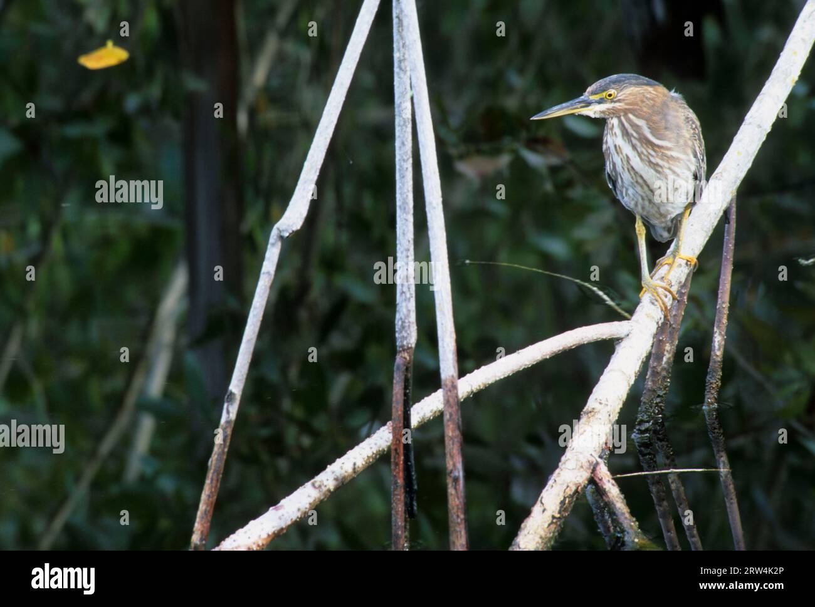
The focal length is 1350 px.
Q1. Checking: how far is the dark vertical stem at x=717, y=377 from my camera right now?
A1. Roughly 1.59 m.

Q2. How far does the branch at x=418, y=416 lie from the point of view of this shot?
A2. The depth is 1.26 m.

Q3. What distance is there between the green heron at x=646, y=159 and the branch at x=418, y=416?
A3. They're about 0.46 m apart.

